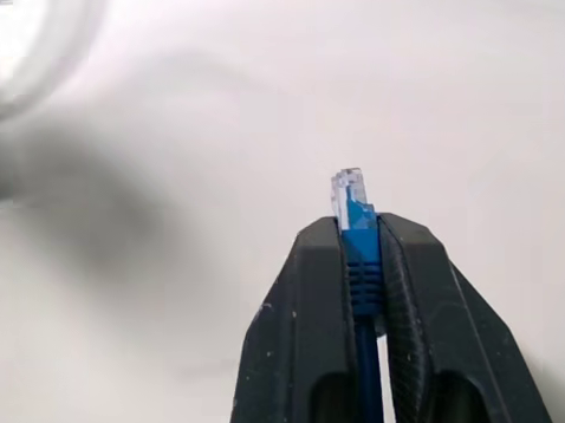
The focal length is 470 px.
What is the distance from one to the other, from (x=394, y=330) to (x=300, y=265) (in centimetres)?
1.8

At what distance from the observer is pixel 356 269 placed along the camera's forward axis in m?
0.084

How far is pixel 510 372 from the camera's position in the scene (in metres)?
0.059

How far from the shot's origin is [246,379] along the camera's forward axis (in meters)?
0.063

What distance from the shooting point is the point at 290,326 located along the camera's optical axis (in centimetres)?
6.6

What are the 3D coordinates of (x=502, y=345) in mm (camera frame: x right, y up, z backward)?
(30, -18, -62)

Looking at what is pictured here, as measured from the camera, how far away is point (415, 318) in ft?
0.212

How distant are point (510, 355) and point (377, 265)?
0.028 m

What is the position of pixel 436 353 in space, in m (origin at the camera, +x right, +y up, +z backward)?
(0.020, -0.018, -0.060)

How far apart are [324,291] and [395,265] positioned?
14 mm

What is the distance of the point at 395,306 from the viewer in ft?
0.239

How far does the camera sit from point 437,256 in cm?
7.5

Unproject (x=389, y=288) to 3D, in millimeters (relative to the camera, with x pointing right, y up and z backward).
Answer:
(18, -13, -77)

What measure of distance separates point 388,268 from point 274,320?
0.023 meters

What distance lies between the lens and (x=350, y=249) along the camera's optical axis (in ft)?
0.283

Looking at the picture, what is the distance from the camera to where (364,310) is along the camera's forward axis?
0.264 ft

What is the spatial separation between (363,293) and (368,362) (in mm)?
11
